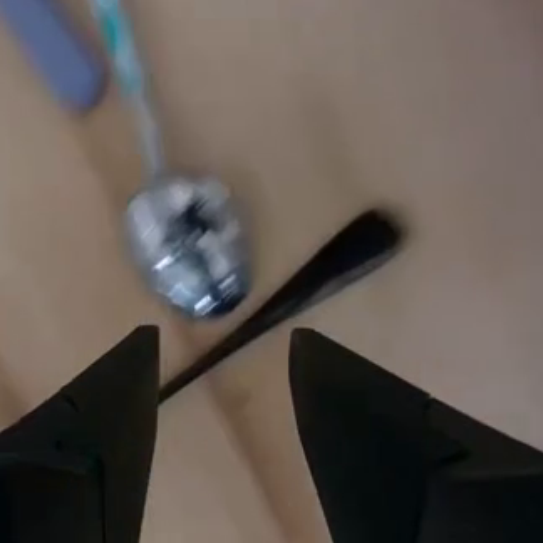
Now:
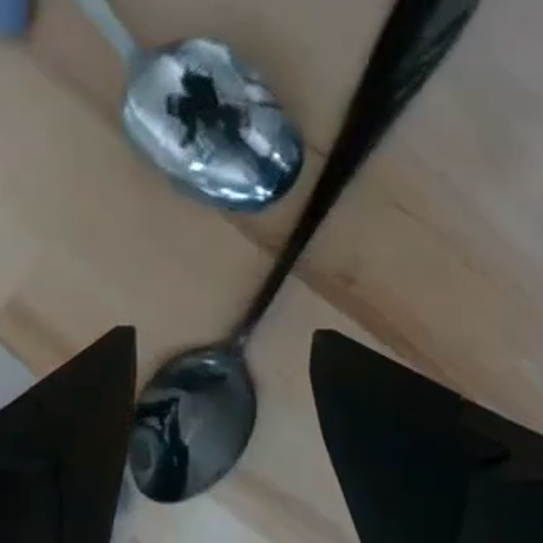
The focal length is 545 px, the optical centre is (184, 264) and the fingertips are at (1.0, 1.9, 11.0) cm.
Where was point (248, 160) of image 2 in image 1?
[203, 278]
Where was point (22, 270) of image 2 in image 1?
out of view
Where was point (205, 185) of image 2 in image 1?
[159, 284]
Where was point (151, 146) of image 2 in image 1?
[136, 238]
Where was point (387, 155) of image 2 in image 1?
[303, 322]
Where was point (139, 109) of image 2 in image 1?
[141, 208]
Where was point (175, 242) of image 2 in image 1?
[119, 315]
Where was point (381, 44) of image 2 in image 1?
[328, 246]
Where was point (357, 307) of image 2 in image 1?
[240, 425]
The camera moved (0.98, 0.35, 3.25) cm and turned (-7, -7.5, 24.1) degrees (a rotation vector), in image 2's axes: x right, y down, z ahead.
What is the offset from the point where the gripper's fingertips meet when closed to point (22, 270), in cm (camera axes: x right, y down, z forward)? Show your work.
Same point in image 1: out of view, so can't triangulate
Depth ≈ 17.6 cm
Right of the camera = (x - centre x) · depth / focal length = (22 - 184) · 17.6 / 545 = -5.2 cm
Down from the camera = (y - centre y) · depth / focal length = (270 - 264) · 17.6 / 545 = 0.2 cm
Offset = (right, down, depth) - fingertips = (-5.2, 0.2, 17.6) - (1.0, 1.9, 11.0) = (-6.2, -1.7, 6.6) cm
Would closing now pinch that exact spot? no
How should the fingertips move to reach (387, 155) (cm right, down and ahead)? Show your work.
Same point in image 1: (303, 322)
Lens distortion: small
Corrected for the turn = (303, 322) rotated by (7, 7.5, -24.1) degrees = (378, 187)
Parallax in y = 187 - 155 = 32 px
Pixels from centre = 187 - 264 = -77 px
Depth = (focal length · move down - pixels from centre · move ahead) / parallax = (545 · 0.35 - (-77) · 3.25) / 32 = (190.75 - (-250.25)) / 32 = 441 / 32 = 13.8 cm
Right of the camera = (x - centre x) · depth / focal length = (387 - 184) · 13.8 / 545 = 5.1 cm
Down from the camera = (y - centre y) · depth / focal length = (155 - 264) · 13.8 / 545 = -2.8 cm
Offset = (right, down, depth) - fingertips = (5.1, -2.8, 13.8) - (1.0, 1.9, 11.0) = (4.1, -4.7, 2.8) cm
Would closing now pinch that exact spot? no
